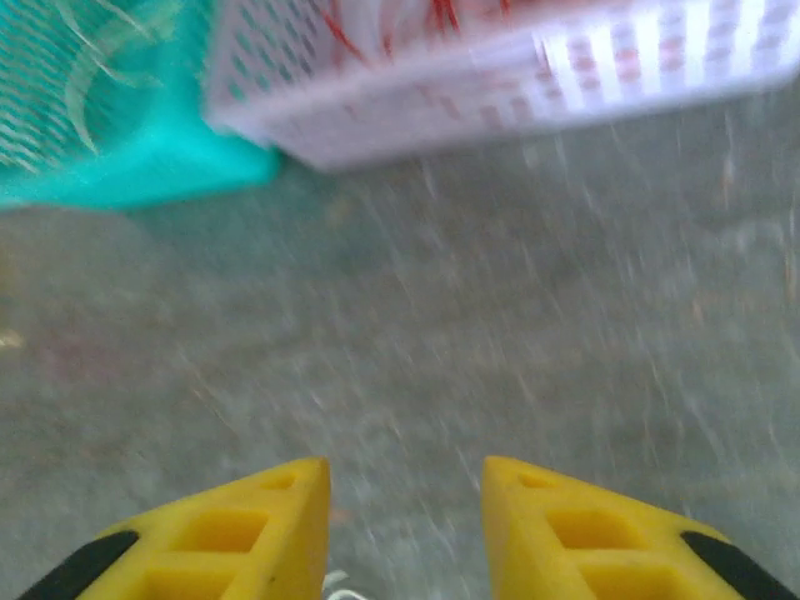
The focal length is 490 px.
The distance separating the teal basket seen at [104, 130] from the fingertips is 44.4 cm.
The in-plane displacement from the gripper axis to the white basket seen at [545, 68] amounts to 5.3 cm to the right and 7.0 cm up.
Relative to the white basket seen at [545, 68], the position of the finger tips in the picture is lower.
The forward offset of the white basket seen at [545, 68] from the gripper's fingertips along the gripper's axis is 13.4 cm.
